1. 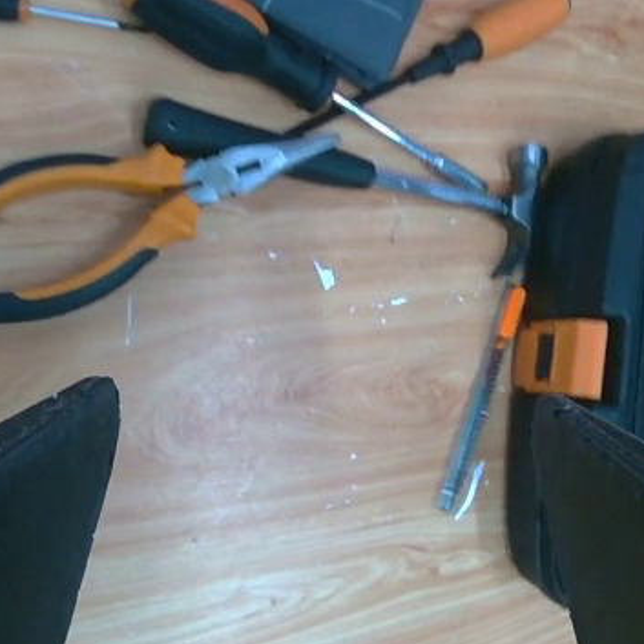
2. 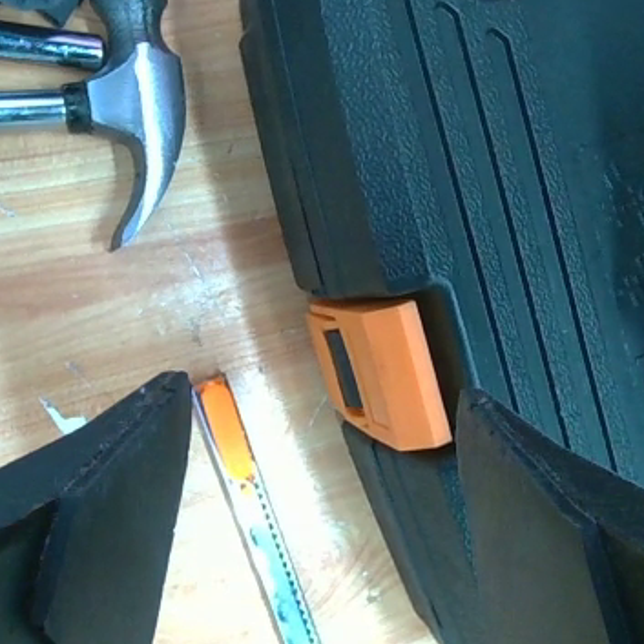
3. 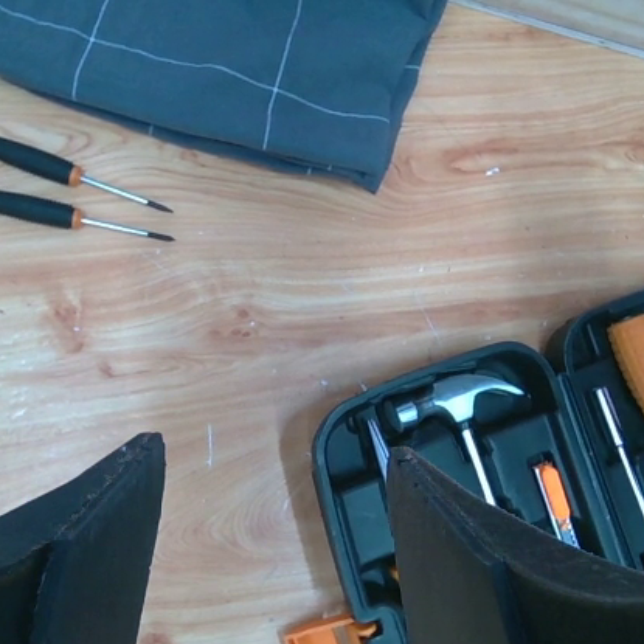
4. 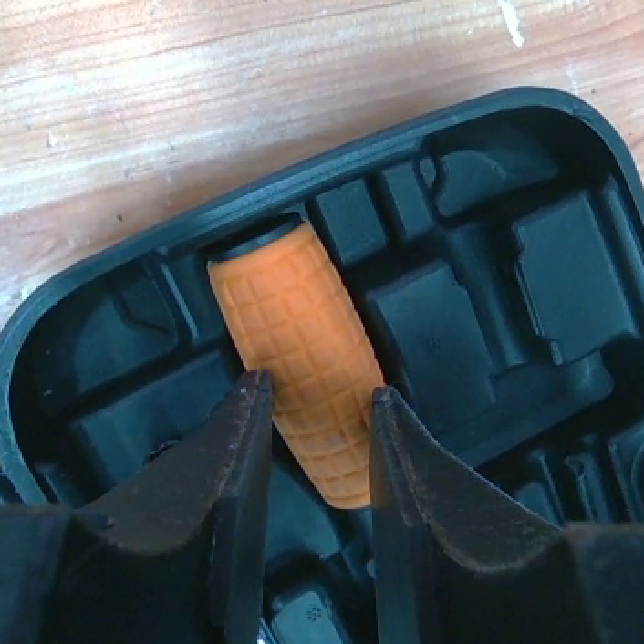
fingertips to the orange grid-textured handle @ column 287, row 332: 1.8 cm.
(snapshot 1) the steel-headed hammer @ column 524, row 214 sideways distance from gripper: Right: 10.3 cm.
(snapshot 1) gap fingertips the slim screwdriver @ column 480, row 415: 24.3 cm.
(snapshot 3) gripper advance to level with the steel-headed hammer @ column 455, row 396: 12.0 cm.
